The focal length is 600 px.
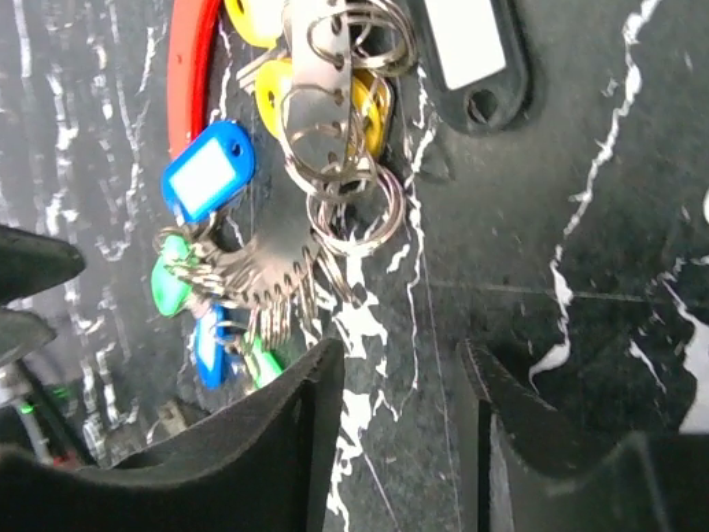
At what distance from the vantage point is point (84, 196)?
0.32 m

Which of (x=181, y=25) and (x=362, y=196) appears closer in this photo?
(x=362, y=196)

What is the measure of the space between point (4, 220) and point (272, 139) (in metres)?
0.35

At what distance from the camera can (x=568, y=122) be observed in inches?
4.49

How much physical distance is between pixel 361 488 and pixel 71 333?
0.921ft

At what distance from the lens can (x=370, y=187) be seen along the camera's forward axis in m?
0.16

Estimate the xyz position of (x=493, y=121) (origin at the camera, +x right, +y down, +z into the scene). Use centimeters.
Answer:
(2.9, -3.0, 12.2)

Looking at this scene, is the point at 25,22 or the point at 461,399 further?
the point at 25,22

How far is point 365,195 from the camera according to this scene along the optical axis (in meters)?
0.16

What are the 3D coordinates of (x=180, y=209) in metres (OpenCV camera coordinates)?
(-0.062, -0.021, 0.226)

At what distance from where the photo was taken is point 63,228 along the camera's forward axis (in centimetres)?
36.4

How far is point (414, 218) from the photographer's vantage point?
15.3cm

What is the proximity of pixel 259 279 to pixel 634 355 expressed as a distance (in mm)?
135

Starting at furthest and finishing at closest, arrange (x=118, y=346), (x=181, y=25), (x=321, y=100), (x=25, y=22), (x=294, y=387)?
(x=118, y=346), (x=25, y=22), (x=181, y=25), (x=321, y=100), (x=294, y=387)

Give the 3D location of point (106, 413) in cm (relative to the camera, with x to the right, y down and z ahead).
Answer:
(-16.1, 9.7, 40.9)

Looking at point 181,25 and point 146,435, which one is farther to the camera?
point 146,435

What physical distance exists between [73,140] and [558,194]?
0.27m

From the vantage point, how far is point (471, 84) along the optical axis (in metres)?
0.12

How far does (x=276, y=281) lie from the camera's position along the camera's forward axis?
0.21 m

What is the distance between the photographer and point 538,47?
115 mm

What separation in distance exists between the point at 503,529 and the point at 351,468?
14.5 cm

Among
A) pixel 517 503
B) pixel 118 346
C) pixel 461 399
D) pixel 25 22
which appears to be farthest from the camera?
pixel 118 346

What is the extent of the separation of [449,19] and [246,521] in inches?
4.06
